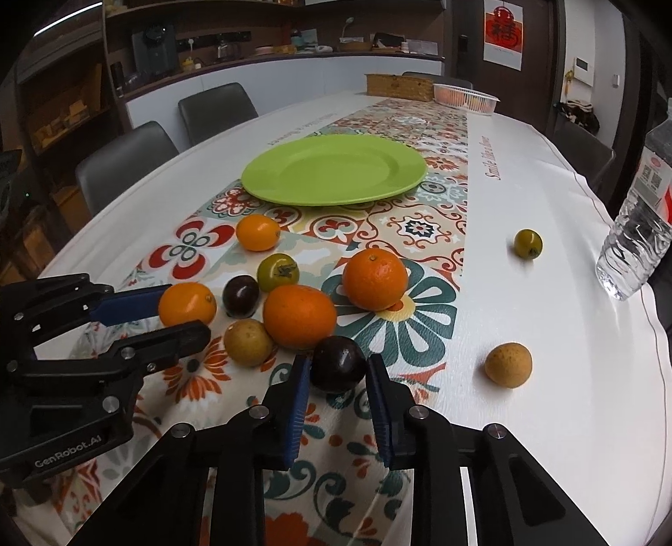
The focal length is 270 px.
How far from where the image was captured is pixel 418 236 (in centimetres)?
21.7

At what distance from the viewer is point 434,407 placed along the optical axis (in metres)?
0.12

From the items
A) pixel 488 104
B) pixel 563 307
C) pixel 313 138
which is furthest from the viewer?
pixel 488 104

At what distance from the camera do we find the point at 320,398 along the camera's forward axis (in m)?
0.13

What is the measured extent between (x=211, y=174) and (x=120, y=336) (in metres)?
0.29

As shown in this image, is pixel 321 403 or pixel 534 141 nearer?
pixel 321 403

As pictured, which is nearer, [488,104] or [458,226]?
[458,226]

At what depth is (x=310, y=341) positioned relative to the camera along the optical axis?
5.12 inches

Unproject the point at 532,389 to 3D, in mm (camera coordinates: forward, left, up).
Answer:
(116, -120, -68)

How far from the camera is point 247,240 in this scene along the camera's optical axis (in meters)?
0.20

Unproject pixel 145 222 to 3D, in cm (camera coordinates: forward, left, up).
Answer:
(28.5, 25.5, 7.3)

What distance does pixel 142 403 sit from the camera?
0.398 ft

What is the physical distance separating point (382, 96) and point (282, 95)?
2.614 ft

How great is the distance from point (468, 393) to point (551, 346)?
0.08m

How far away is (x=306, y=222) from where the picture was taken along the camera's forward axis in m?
0.24

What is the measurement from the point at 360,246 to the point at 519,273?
5.42 inches

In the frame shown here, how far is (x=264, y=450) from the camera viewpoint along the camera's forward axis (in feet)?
0.20

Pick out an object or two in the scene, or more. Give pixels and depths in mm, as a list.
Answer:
- dark fruit (338, 363): 112 mm
